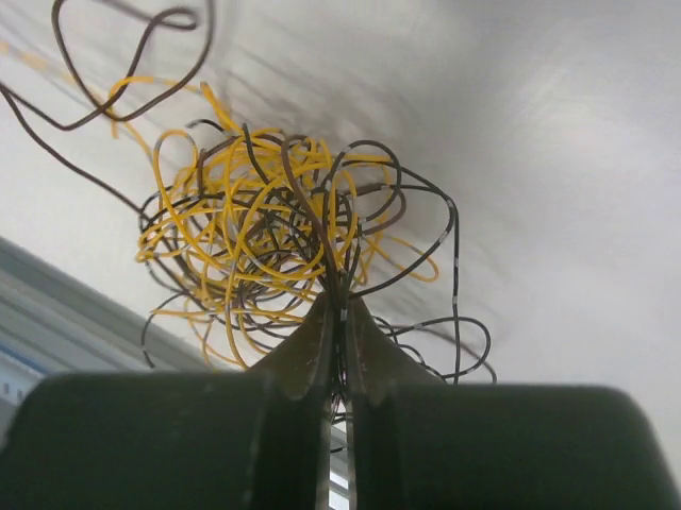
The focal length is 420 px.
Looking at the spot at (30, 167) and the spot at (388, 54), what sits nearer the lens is the spot at (388, 54).
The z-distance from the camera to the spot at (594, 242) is 15.2 cm.
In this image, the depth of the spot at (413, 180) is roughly 15.5 cm.
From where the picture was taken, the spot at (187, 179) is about 16.7 cm away.
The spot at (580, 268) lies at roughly 15.9 cm from the camera.
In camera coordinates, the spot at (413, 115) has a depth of 14.4 cm.
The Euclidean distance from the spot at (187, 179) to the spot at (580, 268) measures 15.9 cm.
